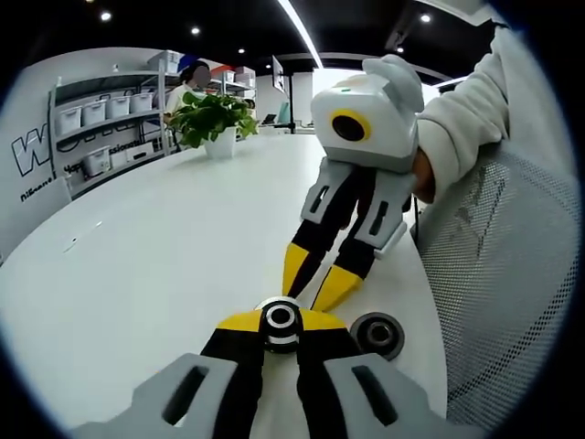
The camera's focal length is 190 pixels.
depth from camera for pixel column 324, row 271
18.9 cm

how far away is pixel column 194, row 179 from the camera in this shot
48.9 cm

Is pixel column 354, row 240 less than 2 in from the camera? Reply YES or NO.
NO

